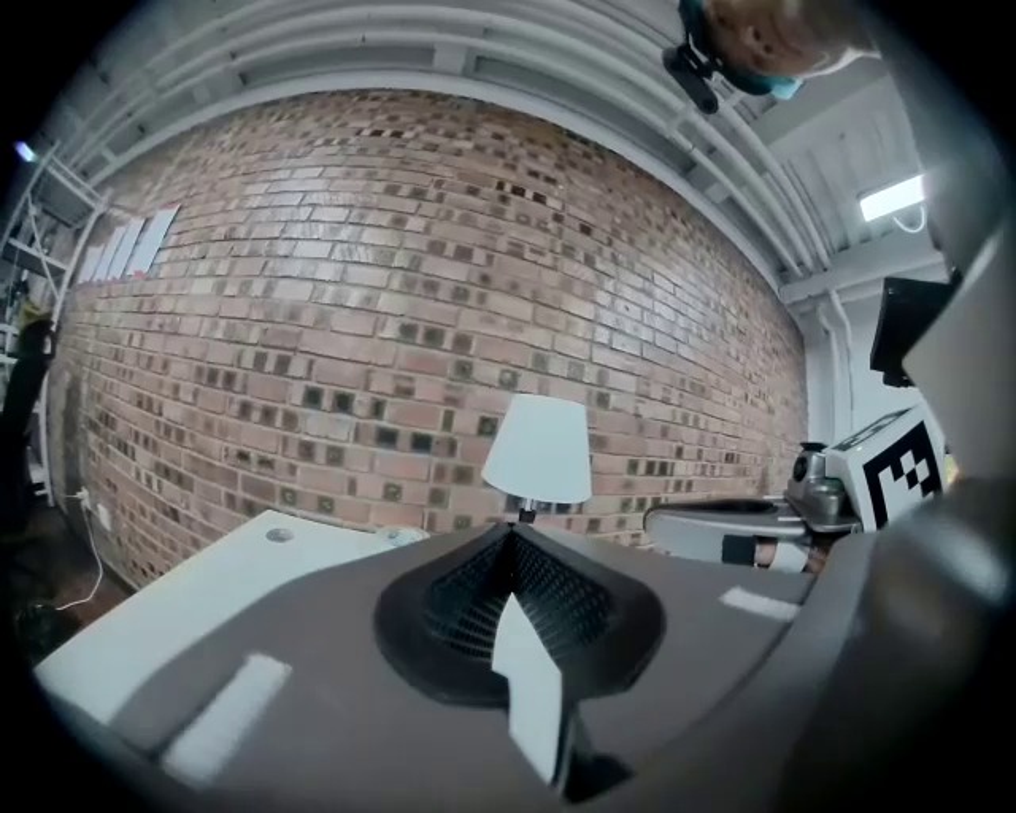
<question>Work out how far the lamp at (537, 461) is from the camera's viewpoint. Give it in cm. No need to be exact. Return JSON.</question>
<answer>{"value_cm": 37}</answer>
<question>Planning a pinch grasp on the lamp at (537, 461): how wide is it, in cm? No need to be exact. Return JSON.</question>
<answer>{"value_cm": 18}</answer>
